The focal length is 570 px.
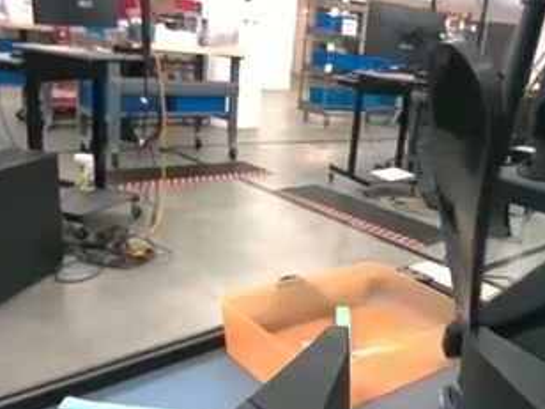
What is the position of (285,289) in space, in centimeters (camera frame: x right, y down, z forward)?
(1.8, 10.6, 71.3)

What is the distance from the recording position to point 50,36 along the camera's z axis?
138.29 inches

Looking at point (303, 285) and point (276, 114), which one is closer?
point (303, 285)

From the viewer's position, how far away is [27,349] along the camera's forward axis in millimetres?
2229

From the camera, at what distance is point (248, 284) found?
9.564 ft

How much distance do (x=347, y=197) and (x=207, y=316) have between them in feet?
7.554

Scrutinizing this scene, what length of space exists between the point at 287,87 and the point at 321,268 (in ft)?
11.250

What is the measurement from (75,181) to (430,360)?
3452 mm

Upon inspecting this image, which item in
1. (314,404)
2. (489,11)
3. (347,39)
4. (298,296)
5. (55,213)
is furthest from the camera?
(347,39)

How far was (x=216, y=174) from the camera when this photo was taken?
4928 millimetres

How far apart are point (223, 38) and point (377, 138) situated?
170.1cm

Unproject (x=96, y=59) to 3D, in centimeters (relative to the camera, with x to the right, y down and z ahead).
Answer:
(-91.4, -76.2, 327.8)

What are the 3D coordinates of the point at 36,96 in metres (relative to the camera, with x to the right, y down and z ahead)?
(-1.221, -0.558, 3.275)

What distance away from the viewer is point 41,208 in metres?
2.721

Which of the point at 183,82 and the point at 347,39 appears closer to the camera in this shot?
the point at 183,82

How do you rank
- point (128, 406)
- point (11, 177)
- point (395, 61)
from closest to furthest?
point (128, 406) < point (11, 177) < point (395, 61)

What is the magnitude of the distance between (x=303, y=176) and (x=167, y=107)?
4.147ft

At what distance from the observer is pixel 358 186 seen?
4937 mm

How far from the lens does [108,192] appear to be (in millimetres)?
3755

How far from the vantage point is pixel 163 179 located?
4.501 m

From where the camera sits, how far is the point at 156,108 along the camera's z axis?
4489 mm

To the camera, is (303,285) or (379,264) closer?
(303,285)

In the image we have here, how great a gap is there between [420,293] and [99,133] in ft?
10.733
